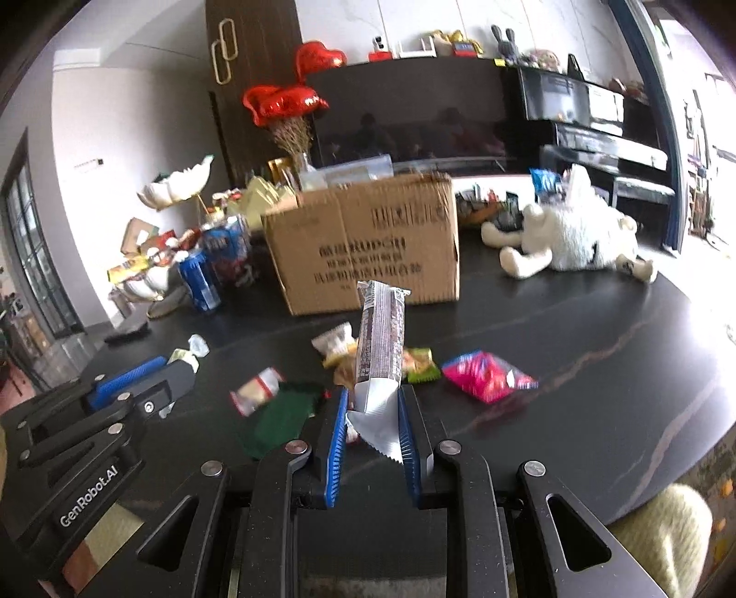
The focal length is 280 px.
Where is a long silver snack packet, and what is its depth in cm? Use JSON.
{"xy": [374, 418], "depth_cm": 11.6}
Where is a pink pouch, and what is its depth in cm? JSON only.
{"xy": [481, 374], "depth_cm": 22.6}
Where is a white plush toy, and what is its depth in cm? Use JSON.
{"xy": [581, 233], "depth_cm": 33.9}
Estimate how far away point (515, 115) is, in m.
1.256
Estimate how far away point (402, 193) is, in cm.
28.7
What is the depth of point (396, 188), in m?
0.284
